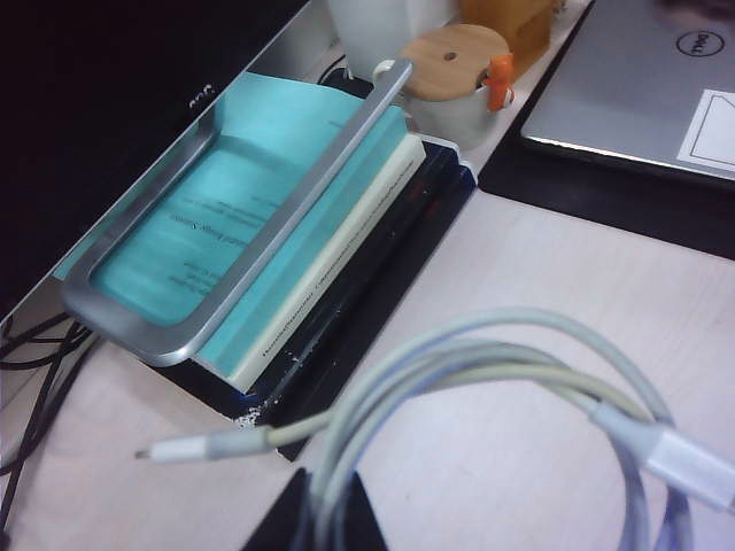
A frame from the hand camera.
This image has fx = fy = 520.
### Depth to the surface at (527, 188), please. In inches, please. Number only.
18.6

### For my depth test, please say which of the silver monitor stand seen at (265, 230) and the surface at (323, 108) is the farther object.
surface at (323, 108)

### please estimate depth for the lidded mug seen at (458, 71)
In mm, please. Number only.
465

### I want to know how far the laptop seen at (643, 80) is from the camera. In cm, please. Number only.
48.8

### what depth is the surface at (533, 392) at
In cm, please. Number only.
37.1

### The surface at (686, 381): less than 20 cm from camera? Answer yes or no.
no

